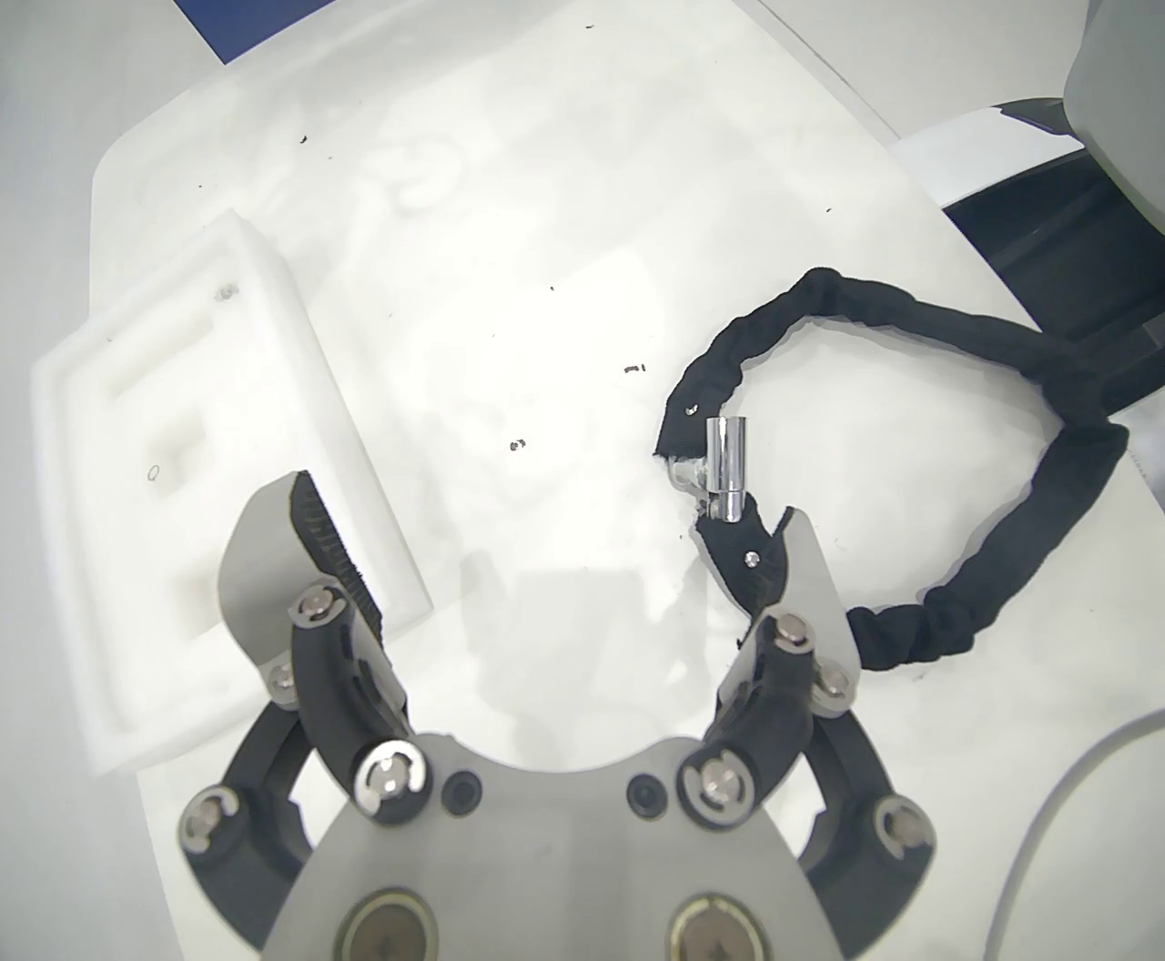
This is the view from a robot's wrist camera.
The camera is 23.3 centimeters above the work surface.
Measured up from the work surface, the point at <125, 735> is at 3.8 centimeters.
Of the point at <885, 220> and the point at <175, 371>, the point at <175, 371> is higher.
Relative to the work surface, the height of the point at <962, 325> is 1.9 centimeters.
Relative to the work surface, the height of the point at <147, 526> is 3.2 centimeters.
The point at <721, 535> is 1.8 centimeters above the work surface.
